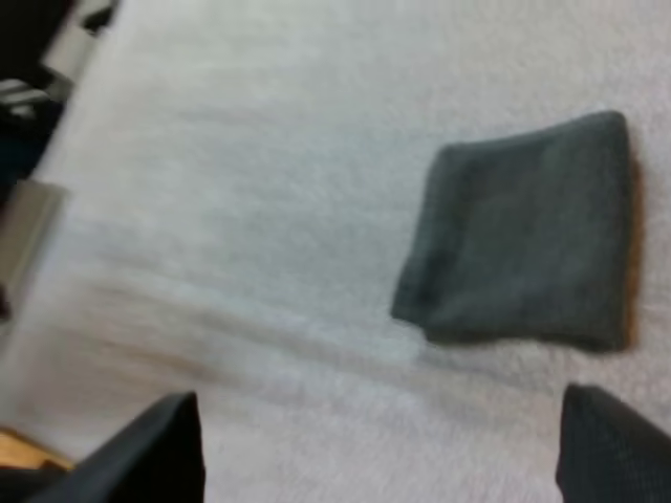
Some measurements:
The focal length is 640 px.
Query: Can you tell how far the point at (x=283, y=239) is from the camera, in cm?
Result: 54.9 cm.
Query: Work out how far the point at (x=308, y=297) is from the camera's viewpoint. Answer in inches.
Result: Estimated at 20.3 in.
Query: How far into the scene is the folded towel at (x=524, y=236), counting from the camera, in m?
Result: The depth is 0.444 m.
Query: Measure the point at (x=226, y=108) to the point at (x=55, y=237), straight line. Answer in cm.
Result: They're about 24.4 cm apart.
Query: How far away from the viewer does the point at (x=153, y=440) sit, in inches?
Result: 3.8 in or so.
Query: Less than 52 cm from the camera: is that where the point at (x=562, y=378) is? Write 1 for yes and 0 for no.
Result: 1
